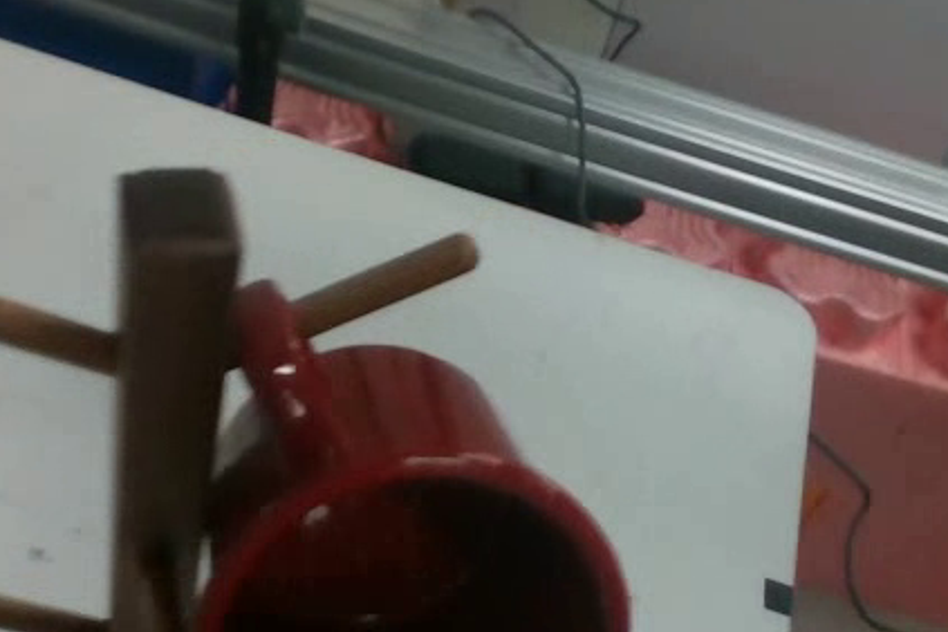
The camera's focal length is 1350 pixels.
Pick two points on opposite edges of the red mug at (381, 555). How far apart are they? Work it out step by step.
Real size ≈ 9.6 cm
Edge pixels: (211, 535), (625, 585)
Size in pixels = √((625 - 211)² + (585 - 535)²) = 417 px
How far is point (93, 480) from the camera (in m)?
0.608
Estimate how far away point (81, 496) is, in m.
0.602
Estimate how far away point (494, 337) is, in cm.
71.0
